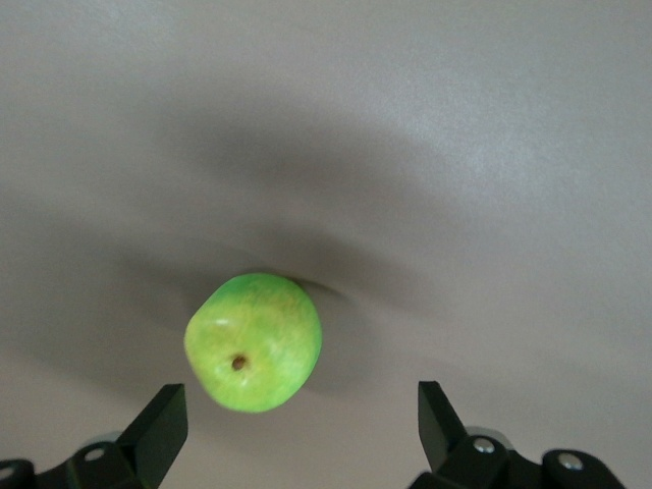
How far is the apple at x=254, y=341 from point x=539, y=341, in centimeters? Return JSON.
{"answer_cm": 18.2}
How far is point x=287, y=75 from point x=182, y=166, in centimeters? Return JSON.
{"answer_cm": 8.9}
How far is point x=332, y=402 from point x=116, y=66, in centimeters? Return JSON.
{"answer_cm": 26.8}
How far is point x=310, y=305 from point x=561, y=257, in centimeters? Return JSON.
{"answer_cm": 15.6}
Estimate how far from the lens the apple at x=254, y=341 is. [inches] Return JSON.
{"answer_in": 8.2}
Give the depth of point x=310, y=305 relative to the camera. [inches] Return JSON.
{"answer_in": 9.8}
